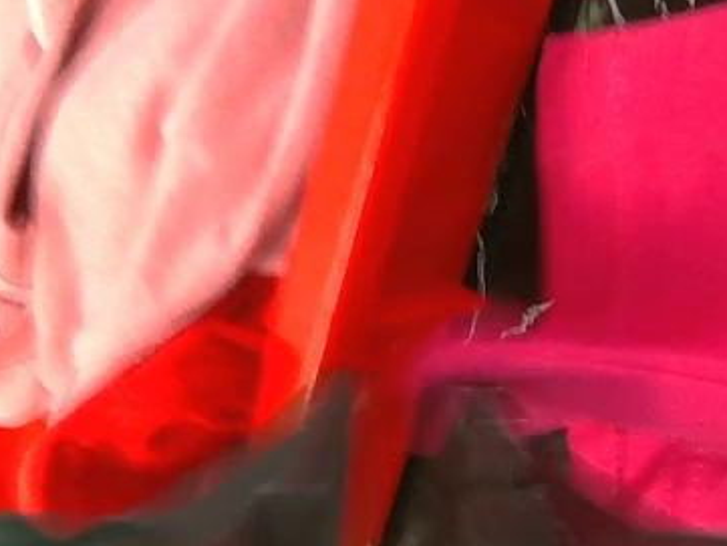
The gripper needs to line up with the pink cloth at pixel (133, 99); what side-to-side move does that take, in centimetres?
6 cm to the left

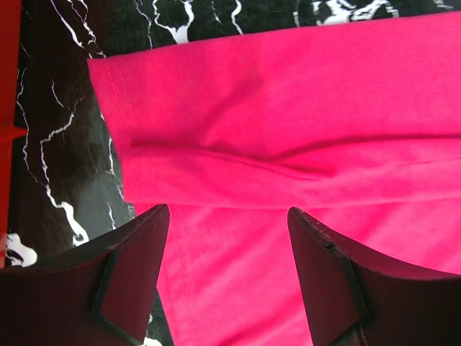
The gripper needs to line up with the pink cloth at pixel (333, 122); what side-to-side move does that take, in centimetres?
7 cm to the right

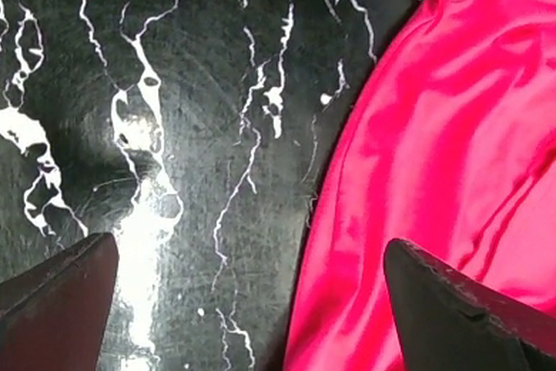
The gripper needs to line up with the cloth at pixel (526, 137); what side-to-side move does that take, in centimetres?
18 cm to the right

